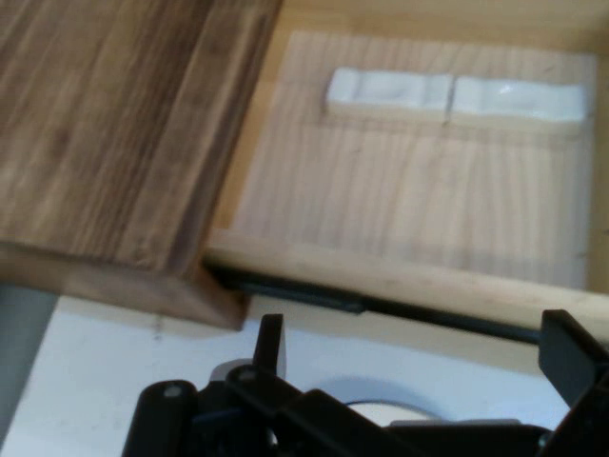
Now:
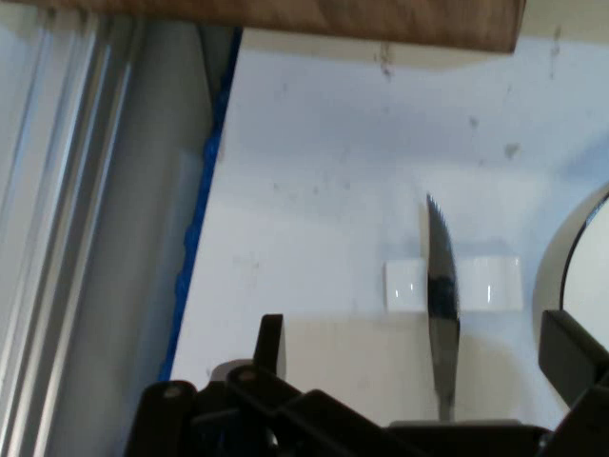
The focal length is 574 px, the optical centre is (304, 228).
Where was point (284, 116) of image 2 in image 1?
[78, 367]
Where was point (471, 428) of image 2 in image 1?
on the gripper
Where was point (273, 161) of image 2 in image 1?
[63, 403]
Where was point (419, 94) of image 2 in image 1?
[178, 356]
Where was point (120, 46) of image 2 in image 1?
out of view
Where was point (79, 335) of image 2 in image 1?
out of view
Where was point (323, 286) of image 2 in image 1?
out of view
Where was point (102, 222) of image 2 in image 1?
out of view
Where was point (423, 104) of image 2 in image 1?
[180, 363]
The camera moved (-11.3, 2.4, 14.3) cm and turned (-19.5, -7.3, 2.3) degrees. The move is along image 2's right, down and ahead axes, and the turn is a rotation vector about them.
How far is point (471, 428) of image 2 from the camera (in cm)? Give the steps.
In image 1: it moves with the camera, so can't triangulate
Depth by eye ≈ 10.5 cm
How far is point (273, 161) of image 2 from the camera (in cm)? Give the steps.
In image 1: (63, 403)
Lens distortion: small
Without the rotation = (63, 403) rotated by (19.5, 7.3, -2.3) degrees = (157, 207)
Shift in x = 157 − 273 = -116 px
Pixels from centre = 157 − 304 = -147 px
Depth = (focal length × move right − pixels from centre × move ahead) / shift = (574 × (-11.3) − (-147) × 14.3) / (-116) = (-6486.2 − (-2102.1)) / (-116) = -4384.1 / (-116) = 37.8 cm
